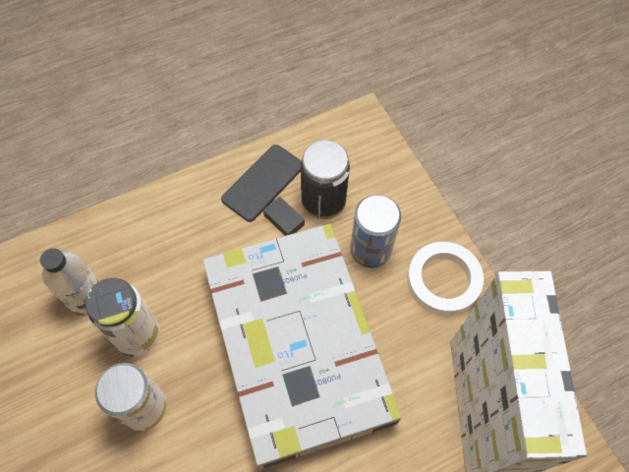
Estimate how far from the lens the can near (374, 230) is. 89.9 cm
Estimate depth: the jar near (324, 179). 93.0 cm
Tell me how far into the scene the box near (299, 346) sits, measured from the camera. 89.7 cm
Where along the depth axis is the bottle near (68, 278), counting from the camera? 86.9 cm
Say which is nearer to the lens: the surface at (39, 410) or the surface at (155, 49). the surface at (39, 410)
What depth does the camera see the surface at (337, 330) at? 90.7 cm
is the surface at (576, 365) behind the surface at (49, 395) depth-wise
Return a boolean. true
